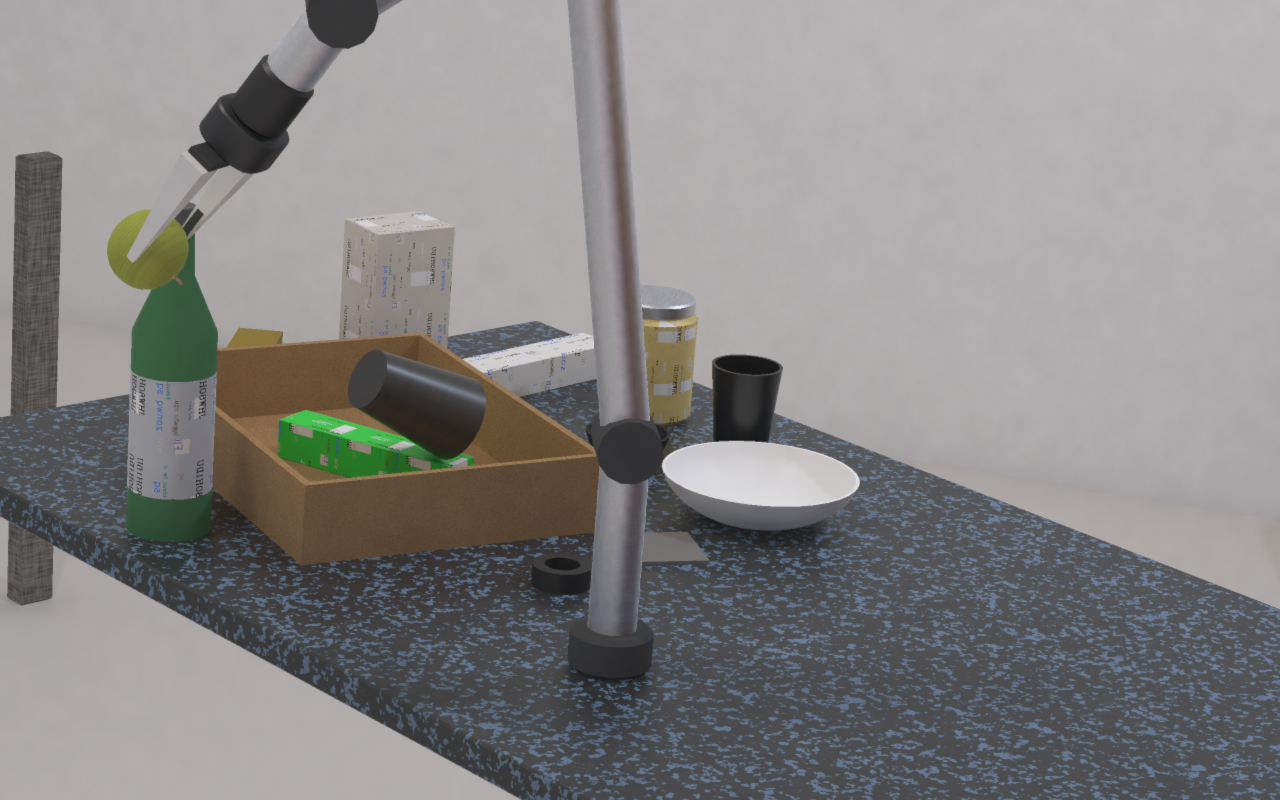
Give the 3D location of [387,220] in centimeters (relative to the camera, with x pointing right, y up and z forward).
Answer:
(-26.4, 18.8, 343.3)

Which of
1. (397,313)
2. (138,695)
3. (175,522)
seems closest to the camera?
(175,522)

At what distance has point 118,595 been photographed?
5.19 metres

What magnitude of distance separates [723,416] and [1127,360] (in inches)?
113.41

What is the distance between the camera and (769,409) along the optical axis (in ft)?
10.55

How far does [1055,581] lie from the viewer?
3.01m

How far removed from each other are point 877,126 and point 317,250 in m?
1.15

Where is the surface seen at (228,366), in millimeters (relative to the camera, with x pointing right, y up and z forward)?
(-408, 33, 3250)

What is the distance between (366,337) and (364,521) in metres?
0.44

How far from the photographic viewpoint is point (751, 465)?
3190mm

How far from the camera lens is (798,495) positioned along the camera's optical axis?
3160 millimetres

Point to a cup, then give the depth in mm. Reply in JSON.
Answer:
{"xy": [419, 401], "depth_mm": 3014}

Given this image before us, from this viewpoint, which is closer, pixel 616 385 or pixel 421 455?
pixel 616 385

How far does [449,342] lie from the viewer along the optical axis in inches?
141.24

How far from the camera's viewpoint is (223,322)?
649.5 centimetres

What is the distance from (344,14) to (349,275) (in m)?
1.01

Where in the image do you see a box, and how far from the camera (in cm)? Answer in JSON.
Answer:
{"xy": [396, 276], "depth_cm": 340.6}

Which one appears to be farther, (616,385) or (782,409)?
(782,409)

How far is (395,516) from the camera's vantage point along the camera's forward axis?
115.51 inches
